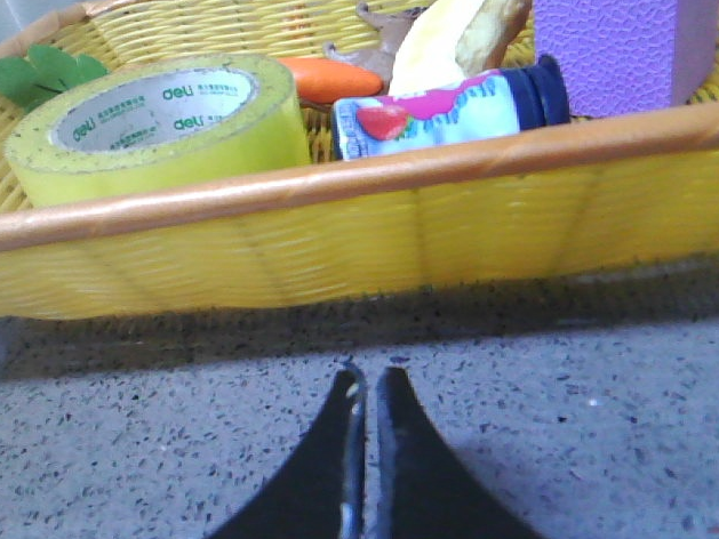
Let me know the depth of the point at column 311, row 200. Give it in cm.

12.8 centimetres

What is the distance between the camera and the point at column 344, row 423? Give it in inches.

3.6 inches

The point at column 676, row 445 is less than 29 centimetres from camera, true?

yes

